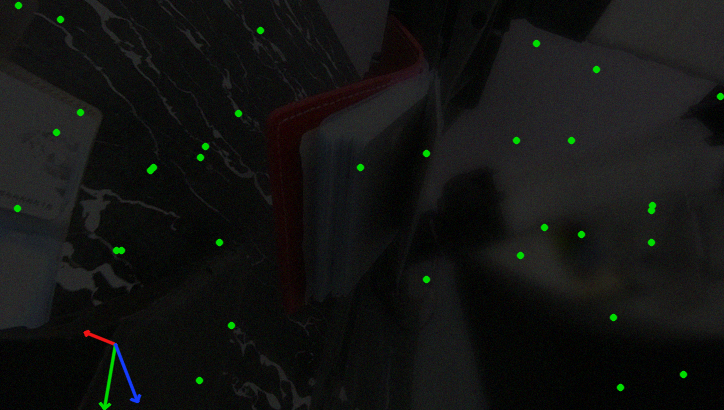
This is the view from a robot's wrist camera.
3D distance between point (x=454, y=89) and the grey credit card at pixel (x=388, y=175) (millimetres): 87
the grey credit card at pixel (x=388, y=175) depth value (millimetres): 158
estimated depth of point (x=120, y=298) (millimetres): 91
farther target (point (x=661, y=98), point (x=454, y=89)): point (x=661, y=98)
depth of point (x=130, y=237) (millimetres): 191
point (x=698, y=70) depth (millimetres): 285
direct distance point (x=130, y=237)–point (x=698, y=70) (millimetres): 415
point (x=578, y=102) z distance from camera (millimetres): 618
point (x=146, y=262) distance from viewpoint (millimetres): 194
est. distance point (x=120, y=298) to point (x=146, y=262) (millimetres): 116
